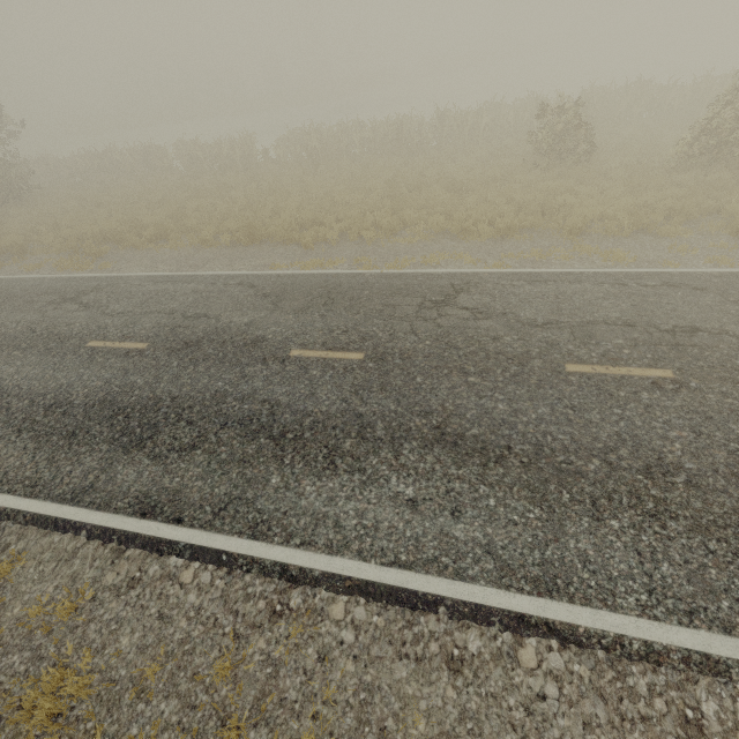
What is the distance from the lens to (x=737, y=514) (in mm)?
4152

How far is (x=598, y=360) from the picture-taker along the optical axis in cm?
613

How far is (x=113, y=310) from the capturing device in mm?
9727

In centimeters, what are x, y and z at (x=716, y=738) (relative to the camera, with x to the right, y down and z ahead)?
(291, 309, 310)

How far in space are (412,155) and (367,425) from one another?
712 inches

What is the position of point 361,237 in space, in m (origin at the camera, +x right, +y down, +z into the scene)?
(-0.24, -4.30, 12.03)

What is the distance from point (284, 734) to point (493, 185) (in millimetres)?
15039

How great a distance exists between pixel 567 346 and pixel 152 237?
47.8 feet

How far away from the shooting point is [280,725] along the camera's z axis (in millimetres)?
3488

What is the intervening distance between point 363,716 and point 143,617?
276cm

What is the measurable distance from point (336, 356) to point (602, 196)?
1080cm

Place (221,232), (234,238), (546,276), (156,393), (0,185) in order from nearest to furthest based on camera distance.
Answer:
1. (156,393)
2. (546,276)
3. (234,238)
4. (221,232)
5. (0,185)

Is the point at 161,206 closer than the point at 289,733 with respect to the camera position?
No

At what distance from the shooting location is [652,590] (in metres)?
3.77

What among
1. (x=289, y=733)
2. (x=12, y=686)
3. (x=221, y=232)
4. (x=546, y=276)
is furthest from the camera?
(x=221, y=232)

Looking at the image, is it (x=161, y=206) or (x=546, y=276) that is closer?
(x=546, y=276)

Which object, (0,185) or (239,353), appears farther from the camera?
(0,185)

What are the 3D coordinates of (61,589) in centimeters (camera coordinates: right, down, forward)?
(-391, 280, 470)
